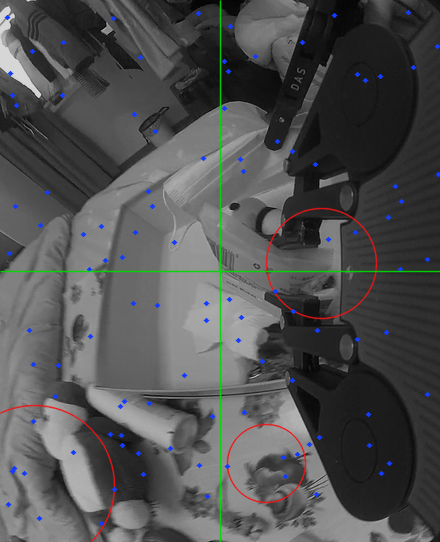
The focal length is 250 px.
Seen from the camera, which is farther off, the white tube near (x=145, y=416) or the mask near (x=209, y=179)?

The white tube

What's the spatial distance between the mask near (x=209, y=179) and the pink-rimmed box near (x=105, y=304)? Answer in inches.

8.9 inches

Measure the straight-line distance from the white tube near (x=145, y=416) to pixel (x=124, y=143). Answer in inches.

91.9 inches

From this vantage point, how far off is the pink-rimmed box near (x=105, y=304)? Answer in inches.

12.8 inches

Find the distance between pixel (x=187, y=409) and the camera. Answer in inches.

12.7 inches

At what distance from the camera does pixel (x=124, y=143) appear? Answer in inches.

79.8 inches

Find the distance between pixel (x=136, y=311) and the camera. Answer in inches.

14.7 inches

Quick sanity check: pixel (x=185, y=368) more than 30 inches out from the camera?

No

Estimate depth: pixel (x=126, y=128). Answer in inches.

75.2 inches

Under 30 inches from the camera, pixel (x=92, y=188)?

No

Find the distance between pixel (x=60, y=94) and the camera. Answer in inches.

41.5 inches

